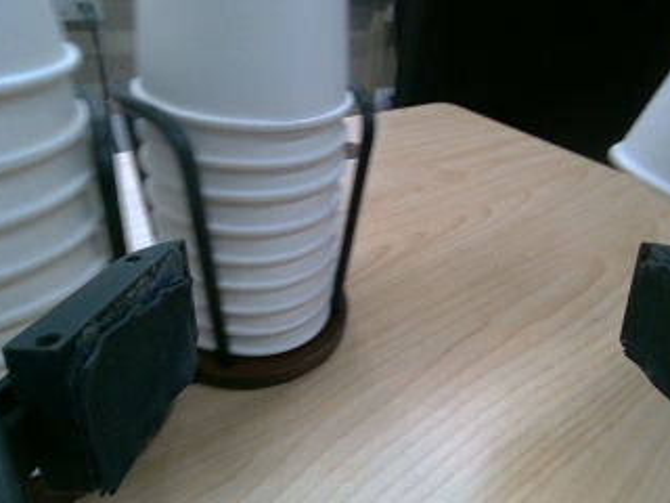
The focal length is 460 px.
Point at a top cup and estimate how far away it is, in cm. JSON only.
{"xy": [239, 57], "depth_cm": 14.7}
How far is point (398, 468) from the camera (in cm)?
19.3
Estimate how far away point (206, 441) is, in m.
0.20
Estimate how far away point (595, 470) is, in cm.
20.1
